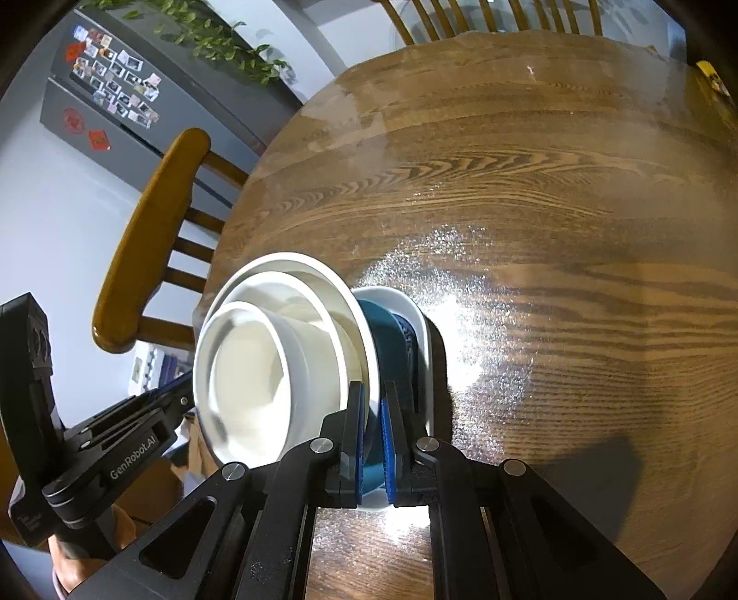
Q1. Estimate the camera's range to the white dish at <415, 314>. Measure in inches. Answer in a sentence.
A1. Looking through the camera, the white dish at <415, 314> is about 6.4 in away.

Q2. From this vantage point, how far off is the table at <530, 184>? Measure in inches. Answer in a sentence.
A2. The camera sees the table at <530, 184> at a depth of 7.2 in.

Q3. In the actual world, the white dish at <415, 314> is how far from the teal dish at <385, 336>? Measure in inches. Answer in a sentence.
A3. The direct distance between the white dish at <415, 314> and the teal dish at <385, 336> works out to 1.2 in.

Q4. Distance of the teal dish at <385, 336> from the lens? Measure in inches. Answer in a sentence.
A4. Measured from the camera, the teal dish at <385, 336> is 5.6 in away.

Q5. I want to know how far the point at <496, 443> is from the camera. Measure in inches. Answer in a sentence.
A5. The point at <496, 443> appears at a camera distance of 5.6 in.

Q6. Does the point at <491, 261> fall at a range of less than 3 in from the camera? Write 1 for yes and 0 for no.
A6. 0

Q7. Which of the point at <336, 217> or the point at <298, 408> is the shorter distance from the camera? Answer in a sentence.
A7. When the point at <336, 217> and the point at <298, 408> are compared by distance to the camera, the closer is the point at <298, 408>.

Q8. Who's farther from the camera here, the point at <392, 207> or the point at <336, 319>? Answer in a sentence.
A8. Of the point at <392, 207> and the point at <336, 319>, the one with the larger depth is the point at <392, 207>.

